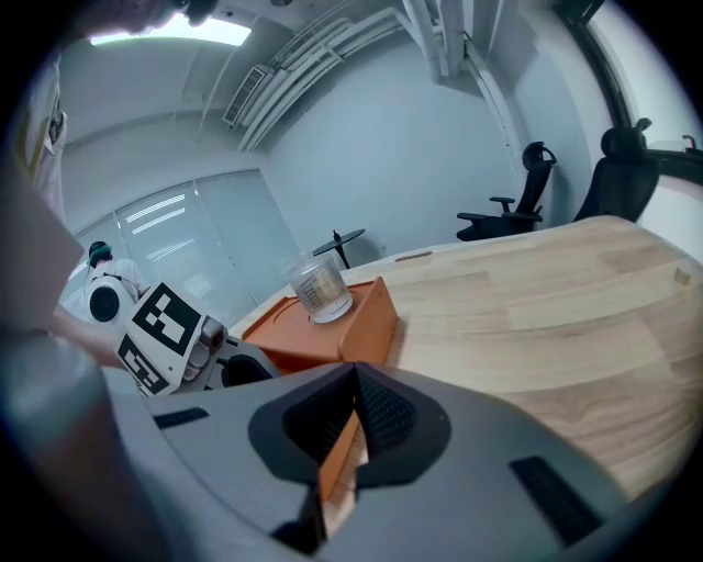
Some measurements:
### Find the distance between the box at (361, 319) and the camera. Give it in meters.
Approximately 0.18 meters.

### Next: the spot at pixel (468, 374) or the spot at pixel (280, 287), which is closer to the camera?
The spot at pixel (468, 374).

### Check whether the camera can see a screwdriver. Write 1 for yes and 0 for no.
0

